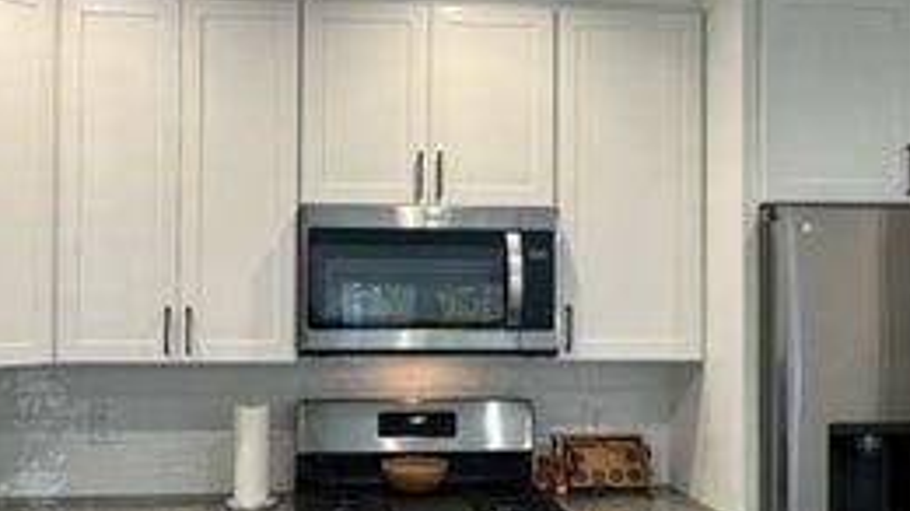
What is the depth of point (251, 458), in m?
3.355
